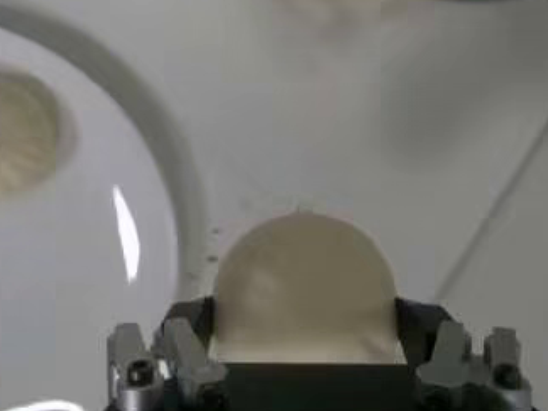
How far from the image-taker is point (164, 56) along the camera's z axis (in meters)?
0.40

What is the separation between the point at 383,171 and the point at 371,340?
10.13 inches

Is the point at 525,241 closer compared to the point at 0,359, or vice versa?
the point at 0,359

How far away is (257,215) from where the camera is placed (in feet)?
1.43

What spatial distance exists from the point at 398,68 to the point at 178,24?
179 mm

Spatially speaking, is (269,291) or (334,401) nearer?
(334,401)

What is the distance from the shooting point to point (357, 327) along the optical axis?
0.731 ft

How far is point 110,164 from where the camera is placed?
388 millimetres

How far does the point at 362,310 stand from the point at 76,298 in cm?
25.3

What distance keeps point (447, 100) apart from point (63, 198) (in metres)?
0.32

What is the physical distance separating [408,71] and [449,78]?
39mm

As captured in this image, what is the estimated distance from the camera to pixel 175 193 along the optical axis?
0.42 metres

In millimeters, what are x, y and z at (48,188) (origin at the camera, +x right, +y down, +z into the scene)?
(-156, -12, 387)

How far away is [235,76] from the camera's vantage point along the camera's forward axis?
41.7 cm

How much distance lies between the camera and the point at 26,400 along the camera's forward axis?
405mm

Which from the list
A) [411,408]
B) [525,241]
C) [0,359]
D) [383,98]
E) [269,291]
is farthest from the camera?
[525,241]

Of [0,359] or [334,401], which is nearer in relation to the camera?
[334,401]

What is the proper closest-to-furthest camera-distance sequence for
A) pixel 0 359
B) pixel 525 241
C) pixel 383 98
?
pixel 0 359 → pixel 383 98 → pixel 525 241

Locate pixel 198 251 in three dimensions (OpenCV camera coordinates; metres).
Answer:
(-0.057, 0.034, 0.428)

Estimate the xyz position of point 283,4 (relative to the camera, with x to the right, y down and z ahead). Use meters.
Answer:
(0.007, -0.152, 0.419)

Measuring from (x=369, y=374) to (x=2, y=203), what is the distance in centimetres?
30.6

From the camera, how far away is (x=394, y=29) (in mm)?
447

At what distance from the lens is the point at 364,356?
0.22 m
